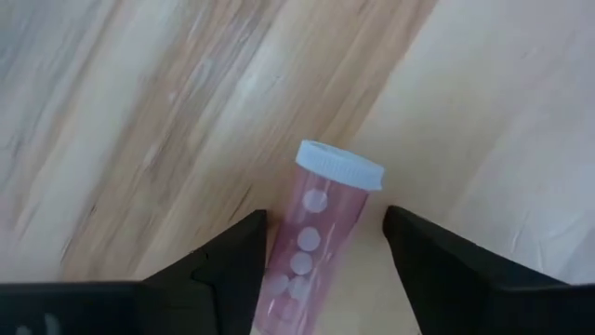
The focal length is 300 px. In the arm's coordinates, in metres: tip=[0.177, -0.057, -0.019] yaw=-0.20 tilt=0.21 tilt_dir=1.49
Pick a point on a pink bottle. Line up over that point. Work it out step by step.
Pink bottle: at (337, 177)
Where the gripper would land: (328, 222)
Offset right in the picture ≈ 0.001 m
Offset up in the picture ≈ 0.021 m
Picture right, in the arm's axes = (cos(yaw), sin(yaw)) = (cos(-0.20), sin(-0.20)) = (0.980, -0.199)
Picture up, in the arm's axes = (-sin(yaw), cos(yaw)) = (0.199, 0.980)
Move = offset right · picture right + offset up · picture up = 0.001 · (0.980, -0.199) + 0.021 · (0.199, 0.980) = (0.005, 0.020) m
New position = tip + move = (0.177, -0.057) + (0.005, 0.020) = (0.182, -0.037) m
Length of the move = √(0.005² + 0.020²) = 0.021 m
Lined up already (within 0.02 m)? 0.021 ≥ 0.02, so no
